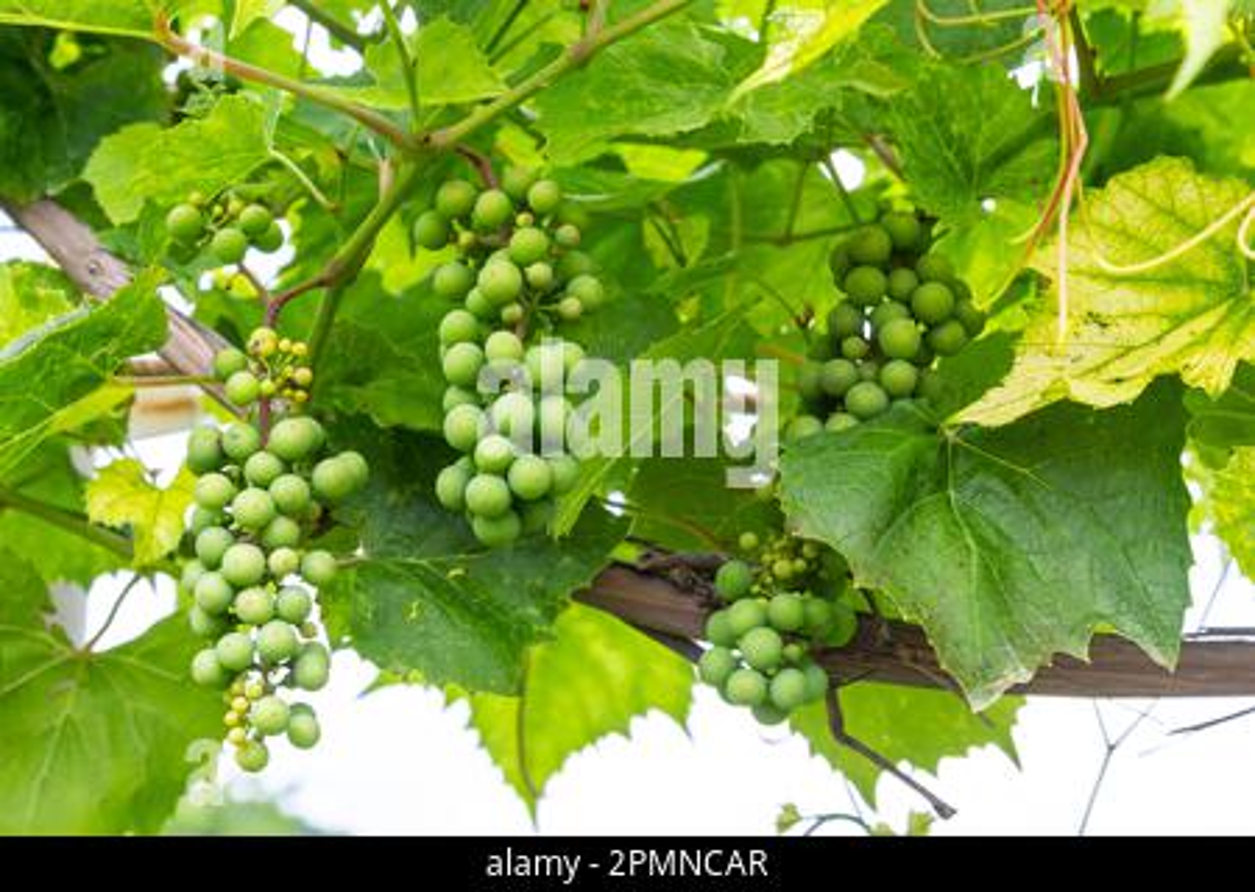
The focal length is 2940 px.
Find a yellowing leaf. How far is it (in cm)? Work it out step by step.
Position in the image: (140, 508)
Endpoints: (99, 478), (182, 533)
Span in pixels = √((182 − 99)² + (533 − 478)²) = 100 px
True span ≈ 3.9 cm
Depth = focal length × true span / span in pixels = 2940 × 3.9 / 100 = 114.7 cm
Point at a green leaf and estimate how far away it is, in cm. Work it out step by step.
Position in the image: (1010, 531)
Endpoints: (785, 508), (1189, 547)
Span in pixels = √((1189 − 785)² + (547 − 508)²) = 406 px
True span ≈ 13.2 cm
Depth = focal length × true span / span in pixels = 2940 × 13.2 / 406 = 95.6 cm
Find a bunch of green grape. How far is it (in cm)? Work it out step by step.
Position in the image: (260, 558)
Endpoints: (255, 770), (260, 330)
Span in pixels = √((260 − 255)² + (770 − 330)²) = 440 px
True span ≈ 14.2 cm
Depth = focal length × true span / span in pixels = 2940 × 14.2 / 440 = 94.9 cm
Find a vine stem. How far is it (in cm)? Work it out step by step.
Position in the image: (283, 85)
Endpoints: (157, 32), (416, 146)
Span in pixels = √((416 − 157)² + (146 − 32)²) = 283 px
True span ≈ 9.2 cm
Depth = focal length × true span / span in pixels = 2940 × 9.2 / 283 = 95.6 cm
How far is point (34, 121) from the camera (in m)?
1.243
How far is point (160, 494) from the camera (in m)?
1.127
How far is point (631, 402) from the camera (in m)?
0.964
